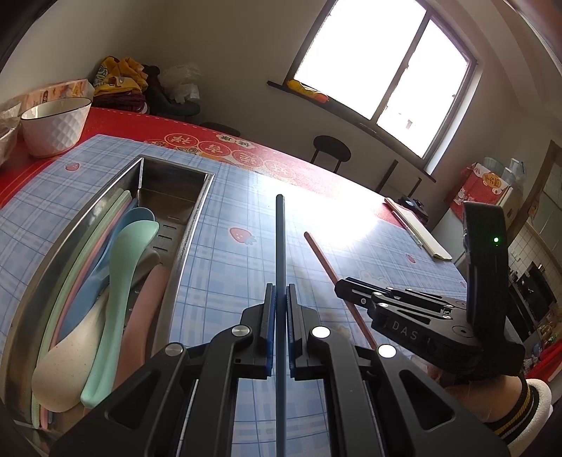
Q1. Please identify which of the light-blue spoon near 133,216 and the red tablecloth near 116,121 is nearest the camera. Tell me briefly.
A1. The light-blue spoon is closest.

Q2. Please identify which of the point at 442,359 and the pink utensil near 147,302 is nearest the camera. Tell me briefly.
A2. The point at 442,359 is closest.

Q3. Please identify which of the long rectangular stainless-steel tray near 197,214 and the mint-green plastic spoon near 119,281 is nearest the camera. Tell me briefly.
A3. The mint-green plastic spoon is closest.

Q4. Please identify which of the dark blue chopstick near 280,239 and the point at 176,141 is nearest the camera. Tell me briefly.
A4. The dark blue chopstick near 280,239 is closest.

